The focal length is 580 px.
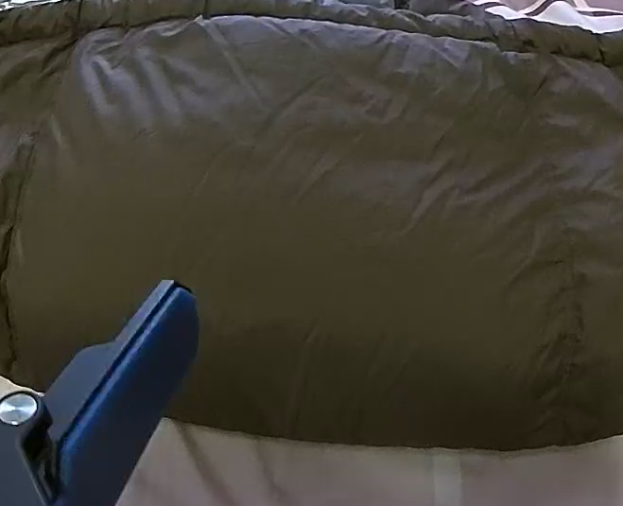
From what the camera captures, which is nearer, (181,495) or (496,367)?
(496,367)

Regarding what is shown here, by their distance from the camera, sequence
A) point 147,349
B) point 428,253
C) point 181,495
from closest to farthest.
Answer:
point 147,349 → point 428,253 → point 181,495

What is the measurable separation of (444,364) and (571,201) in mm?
101

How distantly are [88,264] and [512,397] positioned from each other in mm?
214

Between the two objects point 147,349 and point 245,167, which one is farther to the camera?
point 245,167

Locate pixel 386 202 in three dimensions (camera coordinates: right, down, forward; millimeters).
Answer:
(33, -23, 260)

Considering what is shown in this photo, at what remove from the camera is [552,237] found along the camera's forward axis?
26.1 centimetres

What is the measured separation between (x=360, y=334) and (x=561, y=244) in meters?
0.104

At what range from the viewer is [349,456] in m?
0.329

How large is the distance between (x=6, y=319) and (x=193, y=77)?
0.575ft

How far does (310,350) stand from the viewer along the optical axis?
0.862 feet

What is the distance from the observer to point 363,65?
27.9 cm

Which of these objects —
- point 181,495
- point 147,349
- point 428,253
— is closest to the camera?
point 147,349

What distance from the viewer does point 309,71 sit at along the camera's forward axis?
0.912 feet

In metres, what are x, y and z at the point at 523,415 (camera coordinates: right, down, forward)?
(0.101, 0.086, 0.273)

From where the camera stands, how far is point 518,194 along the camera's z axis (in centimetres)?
26.6

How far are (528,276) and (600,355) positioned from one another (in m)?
0.056

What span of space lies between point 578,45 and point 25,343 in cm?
36.6

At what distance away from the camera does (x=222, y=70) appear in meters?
0.281

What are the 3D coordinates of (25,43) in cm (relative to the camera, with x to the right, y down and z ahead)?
(-19.8, -12.4, 34.1)

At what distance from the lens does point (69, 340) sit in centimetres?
28.6

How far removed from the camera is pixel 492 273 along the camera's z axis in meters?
0.257

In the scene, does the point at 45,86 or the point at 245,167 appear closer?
the point at 245,167
